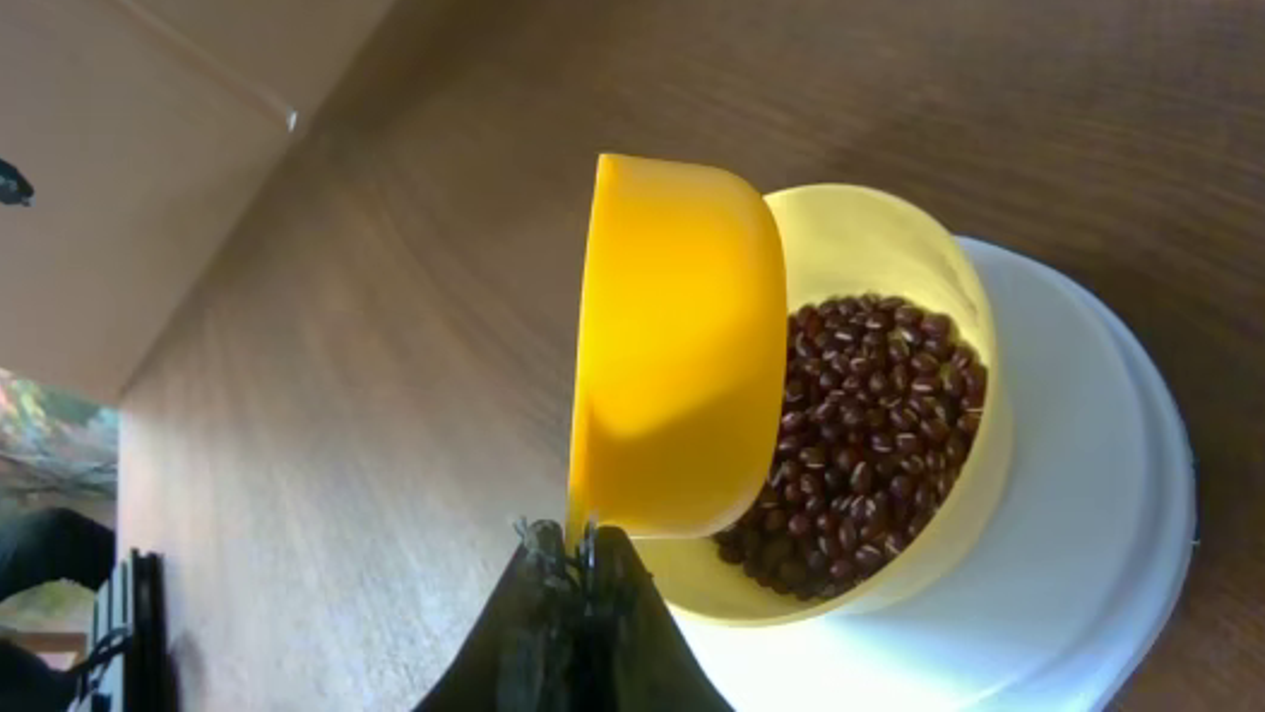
**To bring the scale at (1030, 631) to the yellow scoop at (681, 325), should the robot move it toward the left or the right side of the image?
A: left
B: right**
A

**The yellow scoop at (681, 325) stays where it is. Does the scale at (1030, 631) need to move up or down in the image to get there?
A: up
B: down**
A

**Measured from the camera's view, what's the offset of the yellow scoop at (681, 325) from the bowl at (864, 244) in left/right, up/down and forward/back?
A: left by 6.6 centimeters, down by 1.6 centimeters, back by 11.0 centimeters
B: right by 6.6 centimeters, down by 1.6 centimeters, back by 11.0 centimeters**
A

**is the yellow scoop at (681, 325) less than 1.7 centimeters across
A: No
B: Yes**
A

**Seen from the camera, does the scale at (1030, 631) appear farther or closer than the yellow scoop at (681, 325)?
A: closer
B: farther**
B

